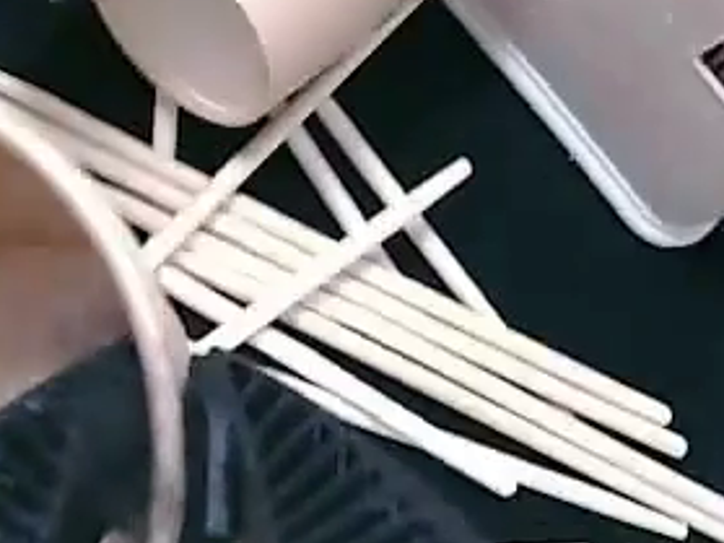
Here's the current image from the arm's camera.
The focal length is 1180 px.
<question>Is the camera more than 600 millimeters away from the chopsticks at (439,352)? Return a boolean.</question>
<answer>false</answer>
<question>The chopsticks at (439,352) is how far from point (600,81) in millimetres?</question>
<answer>80 millimeters</answer>
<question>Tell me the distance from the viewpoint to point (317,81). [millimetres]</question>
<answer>289 millimeters</answer>
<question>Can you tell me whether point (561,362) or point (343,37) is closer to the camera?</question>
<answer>point (343,37)</answer>
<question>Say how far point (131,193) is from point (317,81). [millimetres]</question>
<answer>55 millimeters</answer>
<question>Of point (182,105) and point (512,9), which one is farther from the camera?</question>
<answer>point (512,9)</answer>
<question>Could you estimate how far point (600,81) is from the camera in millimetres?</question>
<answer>302 millimeters</answer>
